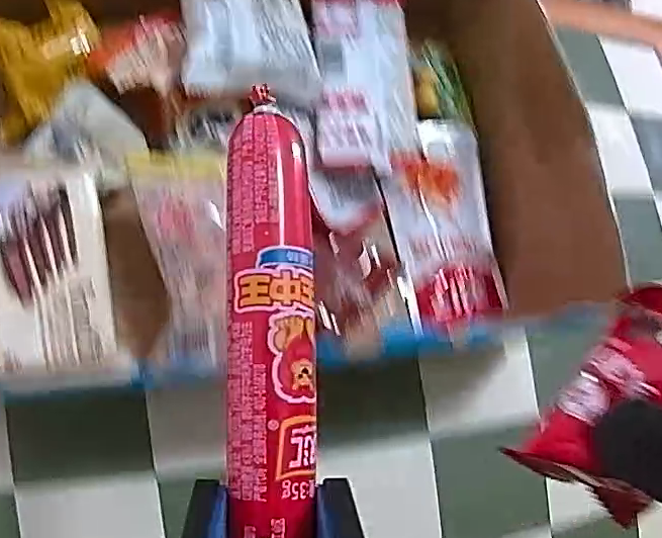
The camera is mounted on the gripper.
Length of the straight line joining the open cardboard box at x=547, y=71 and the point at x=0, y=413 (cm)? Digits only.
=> 34.6
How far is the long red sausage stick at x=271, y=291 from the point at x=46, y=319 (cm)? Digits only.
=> 19.2
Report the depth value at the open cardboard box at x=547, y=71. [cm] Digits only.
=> 31.5
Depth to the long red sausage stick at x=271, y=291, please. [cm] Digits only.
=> 11.8
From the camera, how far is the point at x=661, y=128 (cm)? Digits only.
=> 47.0
